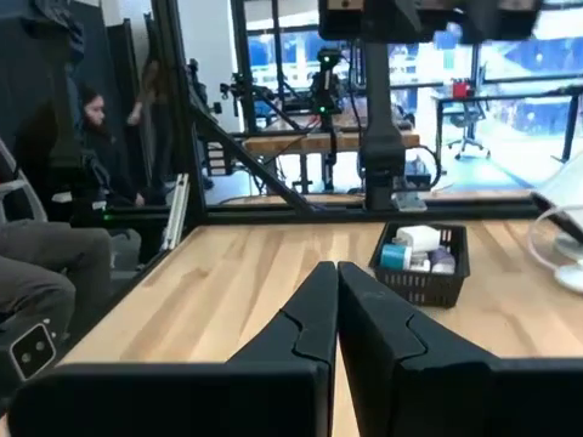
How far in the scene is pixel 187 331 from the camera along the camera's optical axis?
459 mm

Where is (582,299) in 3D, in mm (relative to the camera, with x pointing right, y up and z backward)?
(342, -95, -447)

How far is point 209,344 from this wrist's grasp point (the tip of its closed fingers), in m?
0.364

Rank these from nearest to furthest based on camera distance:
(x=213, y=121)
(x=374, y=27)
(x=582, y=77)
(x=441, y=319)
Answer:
1. (x=374, y=27)
2. (x=441, y=319)
3. (x=213, y=121)
4. (x=582, y=77)

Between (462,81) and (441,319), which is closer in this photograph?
(441,319)

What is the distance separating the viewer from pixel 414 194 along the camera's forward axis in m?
0.783

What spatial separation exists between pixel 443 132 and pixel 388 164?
3429 millimetres

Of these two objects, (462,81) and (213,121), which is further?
(462,81)

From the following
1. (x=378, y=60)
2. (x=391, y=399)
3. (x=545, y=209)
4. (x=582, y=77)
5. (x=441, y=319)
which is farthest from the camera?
(x=582, y=77)

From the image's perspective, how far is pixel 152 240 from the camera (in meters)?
0.833

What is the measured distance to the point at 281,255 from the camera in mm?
635

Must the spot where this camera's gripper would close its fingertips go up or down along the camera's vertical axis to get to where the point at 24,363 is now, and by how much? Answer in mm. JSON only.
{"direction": "down", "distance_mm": 122}

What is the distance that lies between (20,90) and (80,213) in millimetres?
2312

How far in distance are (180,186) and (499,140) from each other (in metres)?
3.756

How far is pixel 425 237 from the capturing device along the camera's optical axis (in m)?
0.517

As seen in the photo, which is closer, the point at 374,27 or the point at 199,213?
the point at 374,27

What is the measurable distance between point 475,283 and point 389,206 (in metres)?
0.263

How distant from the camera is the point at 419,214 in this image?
2.347 ft

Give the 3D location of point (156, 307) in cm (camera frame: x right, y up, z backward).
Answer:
(-17.5, -11.5, -51.7)

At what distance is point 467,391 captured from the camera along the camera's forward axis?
0.124ft

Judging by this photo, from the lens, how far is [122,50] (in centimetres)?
335.3

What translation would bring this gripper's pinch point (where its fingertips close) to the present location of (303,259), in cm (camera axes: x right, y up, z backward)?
(0.4, -4.6, -50.9)

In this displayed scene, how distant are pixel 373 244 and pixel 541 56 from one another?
4074mm

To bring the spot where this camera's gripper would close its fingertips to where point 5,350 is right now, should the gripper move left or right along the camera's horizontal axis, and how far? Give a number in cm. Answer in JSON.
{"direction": "left", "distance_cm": 28.0}

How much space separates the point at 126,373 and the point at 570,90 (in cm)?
460.6

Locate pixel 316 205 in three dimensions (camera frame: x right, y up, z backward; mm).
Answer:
(51, 26, -785)

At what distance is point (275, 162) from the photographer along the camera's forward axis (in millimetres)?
1783
